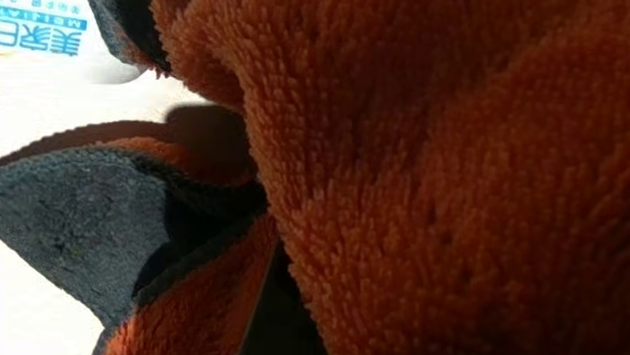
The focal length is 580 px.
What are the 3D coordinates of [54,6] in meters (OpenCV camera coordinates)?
(-0.053, -0.035, 0.120)

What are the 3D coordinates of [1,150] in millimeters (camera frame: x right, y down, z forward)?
(-71, -6, 138)

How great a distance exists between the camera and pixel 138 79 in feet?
0.423

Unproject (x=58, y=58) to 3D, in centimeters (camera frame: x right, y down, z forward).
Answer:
(-5.4, -2.5, 12.6)

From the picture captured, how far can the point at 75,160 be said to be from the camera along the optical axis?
124mm

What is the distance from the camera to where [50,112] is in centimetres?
13.3

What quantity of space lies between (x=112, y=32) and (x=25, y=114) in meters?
0.033

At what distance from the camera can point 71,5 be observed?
120 millimetres

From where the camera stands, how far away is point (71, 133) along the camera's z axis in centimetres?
13.5

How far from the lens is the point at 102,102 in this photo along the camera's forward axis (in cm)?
13.1

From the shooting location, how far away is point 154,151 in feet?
0.418

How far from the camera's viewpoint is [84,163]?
123 millimetres

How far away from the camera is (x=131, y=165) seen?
0.399 ft
